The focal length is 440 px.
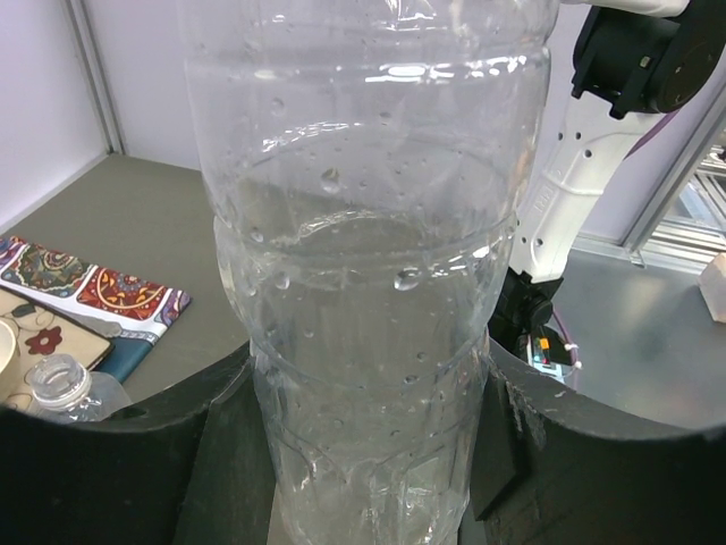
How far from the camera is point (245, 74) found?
78 mm

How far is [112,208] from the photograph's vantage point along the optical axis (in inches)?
29.00

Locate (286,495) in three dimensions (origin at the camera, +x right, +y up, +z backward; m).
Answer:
(-0.023, -0.062, -0.123)

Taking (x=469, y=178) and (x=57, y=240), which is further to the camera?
(x=57, y=240)

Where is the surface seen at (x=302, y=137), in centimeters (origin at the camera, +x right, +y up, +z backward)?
(-1.2, 2.4, -8.0)

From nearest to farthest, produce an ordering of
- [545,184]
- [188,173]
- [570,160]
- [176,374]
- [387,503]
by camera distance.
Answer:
1. [387,503]
2. [570,160]
3. [545,184]
4. [176,374]
5. [188,173]

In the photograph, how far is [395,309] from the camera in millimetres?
91

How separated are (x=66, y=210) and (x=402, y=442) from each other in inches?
31.62

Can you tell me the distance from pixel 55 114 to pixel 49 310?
15.92 inches

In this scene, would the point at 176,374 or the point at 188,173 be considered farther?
the point at 188,173

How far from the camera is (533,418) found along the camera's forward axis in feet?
0.252

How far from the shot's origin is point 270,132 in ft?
0.264

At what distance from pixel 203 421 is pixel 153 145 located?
0.944 metres

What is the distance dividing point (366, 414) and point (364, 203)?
5.0cm

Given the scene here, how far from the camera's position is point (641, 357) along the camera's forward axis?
2.053ft

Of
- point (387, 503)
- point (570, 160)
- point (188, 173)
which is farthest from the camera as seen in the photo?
point (188, 173)

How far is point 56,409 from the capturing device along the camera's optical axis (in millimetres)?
282

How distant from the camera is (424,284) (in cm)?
9.1

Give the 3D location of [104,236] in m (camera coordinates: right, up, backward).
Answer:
(-0.409, 0.056, -0.681)

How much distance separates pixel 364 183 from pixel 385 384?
4.5cm

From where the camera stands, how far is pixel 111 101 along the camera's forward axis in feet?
2.728

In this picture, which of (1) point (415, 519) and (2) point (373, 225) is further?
(1) point (415, 519)
